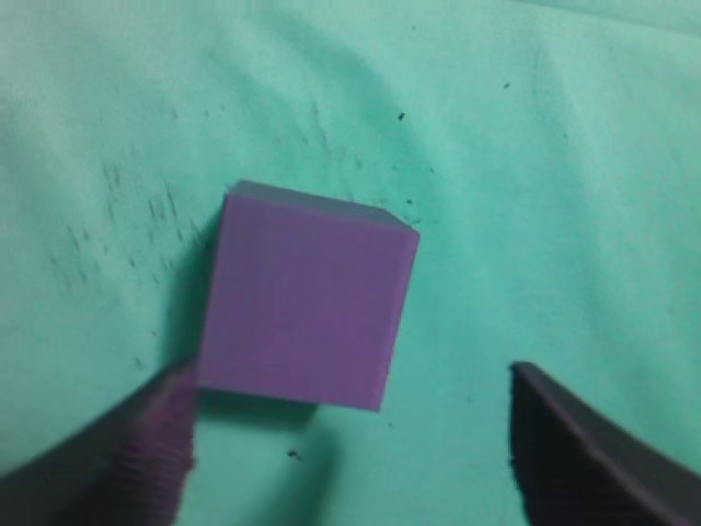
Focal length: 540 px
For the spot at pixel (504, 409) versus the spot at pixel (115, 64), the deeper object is the spot at pixel (504, 409).
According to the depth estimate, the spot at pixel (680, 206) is 218 millimetres from the camera.
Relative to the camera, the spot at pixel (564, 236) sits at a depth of 215 millimetres.
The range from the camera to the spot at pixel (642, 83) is 208 millimetres.
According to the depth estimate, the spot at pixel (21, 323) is 196 millimetres from the camera.
